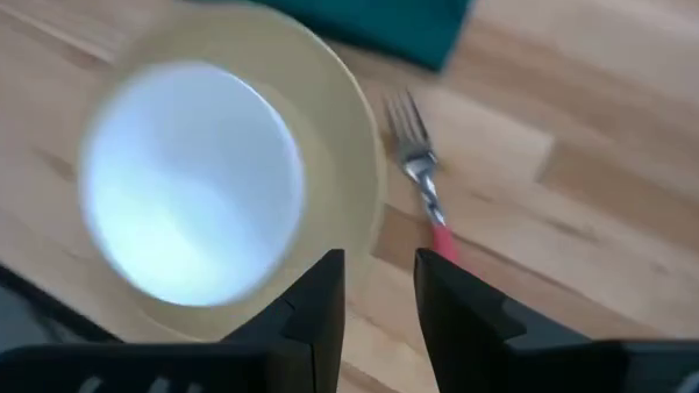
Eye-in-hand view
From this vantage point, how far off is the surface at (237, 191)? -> About 30.7 cm.
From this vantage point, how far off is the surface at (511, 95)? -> About 27.0 cm.
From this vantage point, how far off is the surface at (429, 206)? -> About 28.5 cm.
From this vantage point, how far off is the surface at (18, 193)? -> About 36.5 cm.
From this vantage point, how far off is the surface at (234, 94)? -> About 27.3 cm.
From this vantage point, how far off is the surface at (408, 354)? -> About 29.8 cm.
